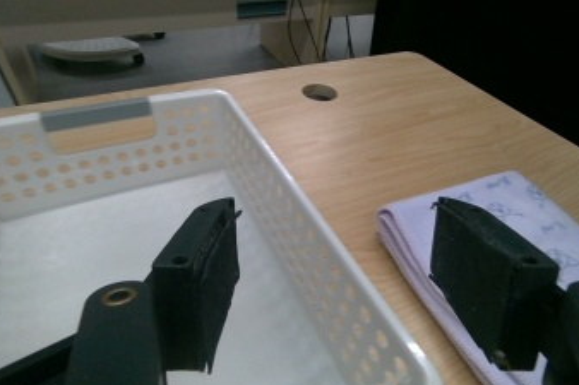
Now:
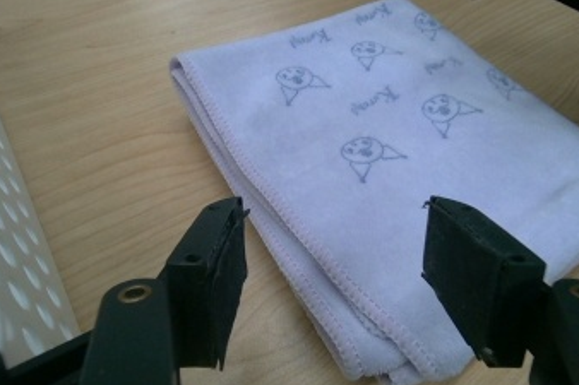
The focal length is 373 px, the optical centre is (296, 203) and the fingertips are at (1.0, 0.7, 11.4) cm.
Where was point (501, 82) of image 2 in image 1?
out of view
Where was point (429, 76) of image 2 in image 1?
[544, 235]
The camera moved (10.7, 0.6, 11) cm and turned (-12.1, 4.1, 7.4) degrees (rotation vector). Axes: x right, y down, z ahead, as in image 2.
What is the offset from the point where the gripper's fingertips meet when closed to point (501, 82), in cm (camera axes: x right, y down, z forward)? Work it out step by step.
In image 1: out of view, so can't triangulate
Depth ≈ 21.0 cm
Right of the camera = (x - centre x) * depth / focal length = (501 - 296) * 21.0 / 373 = 11.5 cm
Down from the camera = (y - centre y) * depth / focal length = (82 - 203) * 21.0 / 373 = -6.8 cm
Offset = (right, down, depth) - fingertips = (11.5, -6.8, 21.0) - (1.0, 0.7, 11.4) = (10.5, -7.5, 9.6) cm
Between the fingers? no
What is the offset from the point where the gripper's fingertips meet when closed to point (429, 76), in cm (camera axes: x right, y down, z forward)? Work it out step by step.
In image 1: (544, 235)
Lens distortion: small
With the camera's turn undone = (544, 235) rotated by (12.1, -4.1, -7.4) degrees = (507, 127)
Parallax in x = 507 - 429 = 78 px
Pixels from centre = 507 - 296 = 211 px
Depth = (focal length * move right - pixels from centre * move ahead) / parallax = (373 * 10.7 - 211 * 11) / 78 = (3991.1 - 2321) / 78 = 1670.1 / 78 = 21.4 cm
Right of the camera = (x - centre x) * depth / focal length = (429 - 296) * 21.4 / 373 = 7.6 cm
Down from the camera = (y - centre y) * depth / focal length = (76 - 203) * 21.4 / 373 = -7.3 cm
Offset = (right, down, depth) - fingertips = (7.6, -7.3, 21.4) - (1.0, 0.7, 11.4) = (6.6, -8.0, 10.0) cm
Between the fingers? no
